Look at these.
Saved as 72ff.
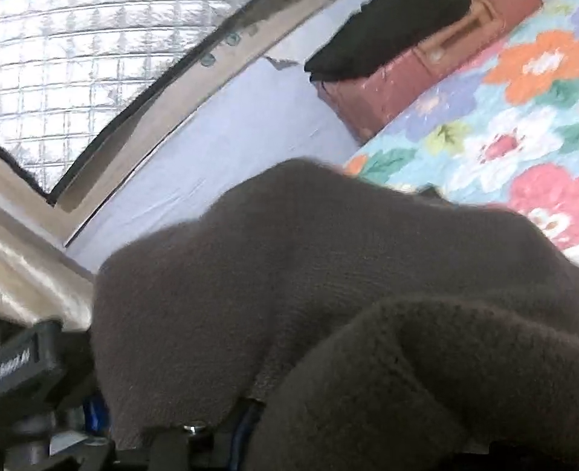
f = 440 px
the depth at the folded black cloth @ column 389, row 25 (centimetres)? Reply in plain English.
It's 68.9 centimetres away.
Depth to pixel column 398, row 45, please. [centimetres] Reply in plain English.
Looks like 67.0 centimetres.
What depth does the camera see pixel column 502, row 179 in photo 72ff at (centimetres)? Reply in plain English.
Close to 39.4 centimetres.
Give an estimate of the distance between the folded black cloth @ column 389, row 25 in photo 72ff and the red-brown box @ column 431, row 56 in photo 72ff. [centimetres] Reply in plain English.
Just about 8.9 centimetres.
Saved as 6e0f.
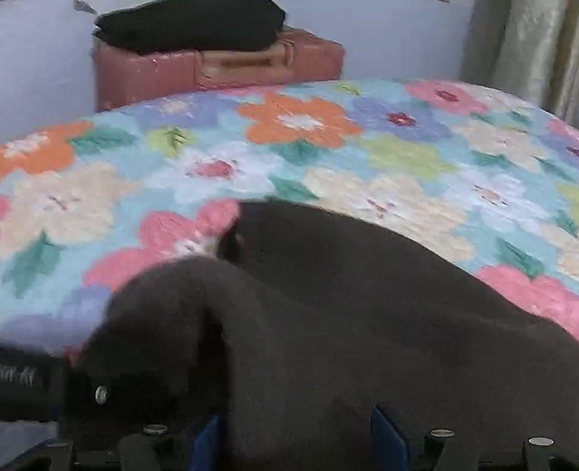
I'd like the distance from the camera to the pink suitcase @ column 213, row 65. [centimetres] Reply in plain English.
Its depth is about 71.1 centimetres.
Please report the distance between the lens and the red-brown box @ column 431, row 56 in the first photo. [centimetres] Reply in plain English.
Looks like 66.6 centimetres.
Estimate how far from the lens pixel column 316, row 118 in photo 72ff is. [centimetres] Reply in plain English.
Roughly 99.4 centimetres.
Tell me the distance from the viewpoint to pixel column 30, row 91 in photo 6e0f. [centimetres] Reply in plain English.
It's 83.0 centimetres away.
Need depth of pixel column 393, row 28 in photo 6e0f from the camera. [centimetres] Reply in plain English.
Depth: 120.1 centimetres.
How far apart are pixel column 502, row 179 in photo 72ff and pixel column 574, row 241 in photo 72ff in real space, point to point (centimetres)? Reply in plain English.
I'd say 12.1 centimetres.
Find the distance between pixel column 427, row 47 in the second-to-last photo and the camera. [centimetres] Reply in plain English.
Around 66.3 centimetres.
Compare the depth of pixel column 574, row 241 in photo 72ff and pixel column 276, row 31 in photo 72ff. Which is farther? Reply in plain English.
Pixel column 276, row 31 in photo 72ff is further.
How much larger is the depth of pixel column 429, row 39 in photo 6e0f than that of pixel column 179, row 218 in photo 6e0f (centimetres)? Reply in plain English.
I'd say 87.3 centimetres.
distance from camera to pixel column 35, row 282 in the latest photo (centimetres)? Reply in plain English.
Roughly 33.8 centimetres.
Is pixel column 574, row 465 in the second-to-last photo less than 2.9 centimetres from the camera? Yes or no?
No.
